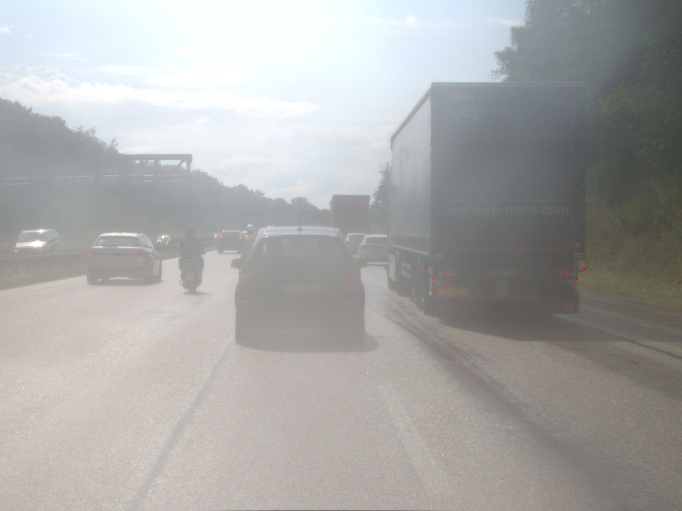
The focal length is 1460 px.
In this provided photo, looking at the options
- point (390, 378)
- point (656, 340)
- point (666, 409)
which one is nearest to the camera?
point (666, 409)

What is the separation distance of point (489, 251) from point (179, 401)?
11.5 meters

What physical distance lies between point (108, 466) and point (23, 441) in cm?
143

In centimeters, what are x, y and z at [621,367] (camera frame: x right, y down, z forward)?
(319, 127, 1668)

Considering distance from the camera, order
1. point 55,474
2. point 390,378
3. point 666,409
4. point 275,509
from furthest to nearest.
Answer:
1. point 390,378
2. point 666,409
3. point 55,474
4. point 275,509

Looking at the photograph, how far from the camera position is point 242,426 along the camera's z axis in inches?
449

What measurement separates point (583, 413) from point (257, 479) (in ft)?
13.5

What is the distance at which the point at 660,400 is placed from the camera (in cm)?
1351

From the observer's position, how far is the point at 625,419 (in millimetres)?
12133

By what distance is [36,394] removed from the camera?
1388cm

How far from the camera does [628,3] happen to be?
56639 mm

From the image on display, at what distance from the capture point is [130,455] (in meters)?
9.95

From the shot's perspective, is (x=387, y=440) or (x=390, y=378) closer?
(x=387, y=440)

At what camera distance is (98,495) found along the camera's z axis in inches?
334

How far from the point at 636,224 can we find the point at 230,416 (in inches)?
1859

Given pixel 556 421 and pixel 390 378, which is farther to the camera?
pixel 390 378

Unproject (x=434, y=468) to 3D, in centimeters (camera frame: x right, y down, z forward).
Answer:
(61, 138, 952)

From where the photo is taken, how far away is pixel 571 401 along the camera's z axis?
13.3 m

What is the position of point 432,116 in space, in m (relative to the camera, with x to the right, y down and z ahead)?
(1.46, -2.21, 23.42)

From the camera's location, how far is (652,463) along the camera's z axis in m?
9.68

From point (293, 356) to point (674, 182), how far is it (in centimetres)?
4615

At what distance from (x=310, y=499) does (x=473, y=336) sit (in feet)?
43.3

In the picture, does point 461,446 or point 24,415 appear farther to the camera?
point 24,415
